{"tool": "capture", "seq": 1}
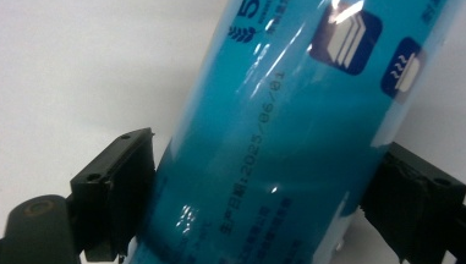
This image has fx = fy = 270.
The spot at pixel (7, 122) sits 15 centimetres from the camera.
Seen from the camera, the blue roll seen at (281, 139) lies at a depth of 6 centimetres.
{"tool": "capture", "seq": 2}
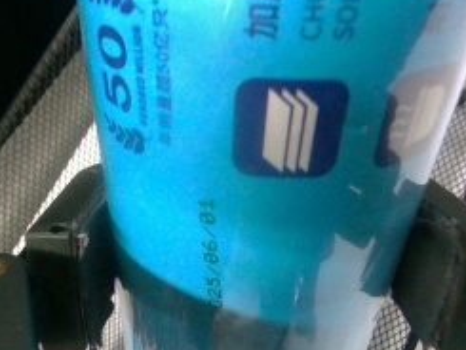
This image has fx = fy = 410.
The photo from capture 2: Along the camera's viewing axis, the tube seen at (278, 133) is 6 centimetres out.
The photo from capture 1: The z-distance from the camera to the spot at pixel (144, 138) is 9 centimetres.
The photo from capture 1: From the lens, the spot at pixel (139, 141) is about 9 centimetres away.
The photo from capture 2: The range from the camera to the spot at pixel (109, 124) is 6 centimetres.
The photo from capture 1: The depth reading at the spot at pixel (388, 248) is 11 centimetres.
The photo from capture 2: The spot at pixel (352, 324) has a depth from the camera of 8 centimetres.
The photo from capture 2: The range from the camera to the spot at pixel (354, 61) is 5 centimetres.
